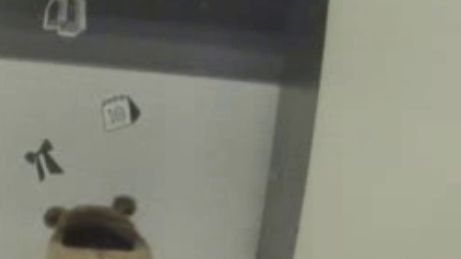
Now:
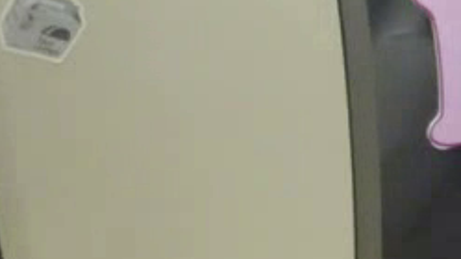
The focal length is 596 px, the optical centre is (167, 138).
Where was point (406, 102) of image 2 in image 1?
hidden
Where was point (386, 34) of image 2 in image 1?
hidden
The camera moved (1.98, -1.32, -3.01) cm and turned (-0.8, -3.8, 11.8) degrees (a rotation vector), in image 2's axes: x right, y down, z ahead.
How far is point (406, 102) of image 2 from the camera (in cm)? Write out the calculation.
In image 1: hidden, so can't triangulate
Estimated depth: about 104.0 cm
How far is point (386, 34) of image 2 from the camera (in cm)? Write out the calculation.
In image 1: hidden, so can't triangulate
Estimated depth: about 102.0 cm
